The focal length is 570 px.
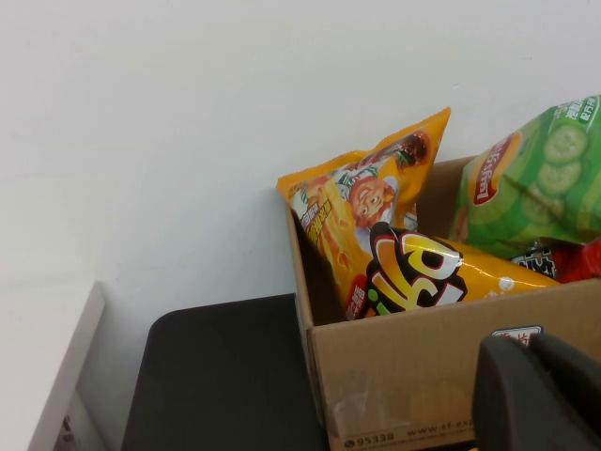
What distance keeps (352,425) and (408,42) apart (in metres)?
0.344

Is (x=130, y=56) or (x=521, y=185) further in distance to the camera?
(x=130, y=56)

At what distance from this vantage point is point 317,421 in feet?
1.703

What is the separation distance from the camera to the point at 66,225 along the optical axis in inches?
23.71

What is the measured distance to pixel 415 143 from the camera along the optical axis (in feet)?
1.560

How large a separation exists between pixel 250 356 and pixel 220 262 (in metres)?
0.113

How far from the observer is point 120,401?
29.42 inches

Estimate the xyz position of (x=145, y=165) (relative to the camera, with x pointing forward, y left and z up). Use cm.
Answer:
(57.3, 15.3, 6.8)

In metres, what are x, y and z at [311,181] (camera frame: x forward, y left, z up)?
(0.507, -0.013, 0.046)

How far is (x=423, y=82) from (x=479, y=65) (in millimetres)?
55

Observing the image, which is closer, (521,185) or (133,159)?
(521,185)

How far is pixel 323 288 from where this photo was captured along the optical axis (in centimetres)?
55.8

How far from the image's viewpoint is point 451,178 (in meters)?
0.573

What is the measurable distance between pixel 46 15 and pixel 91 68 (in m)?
0.055

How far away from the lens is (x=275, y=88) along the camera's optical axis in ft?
1.781

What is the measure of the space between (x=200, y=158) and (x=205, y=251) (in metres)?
0.115

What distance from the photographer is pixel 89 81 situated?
20.63 inches

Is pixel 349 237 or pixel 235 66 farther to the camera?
pixel 235 66

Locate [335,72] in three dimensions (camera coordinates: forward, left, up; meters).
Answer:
(0.540, -0.037, 0.152)

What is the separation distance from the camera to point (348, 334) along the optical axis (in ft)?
1.282
